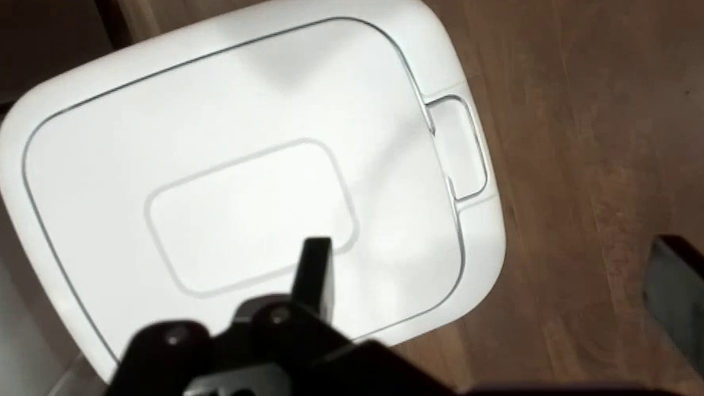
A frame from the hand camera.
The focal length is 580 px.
Question: Give an estimate of the distance between the spot at pixel (551, 274) and the lid seen at (317, 97). Report lengths in cm.
Answer: 87 cm.

Question: dist the spot at pixel (503, 273) to the spot at pixel (508, 188)? Report lengths in cm.
Answer: 18 cm.

Question: Estimate depth: the lid seen at (317, 97). Report lengths in cm.
Answer: 47 cm.

Question: How much distance lies between the spot at pixel (504, 142) and the spot at pixel (555, 50), point to point? Report lengths in cm.
Answer: 19 cm.

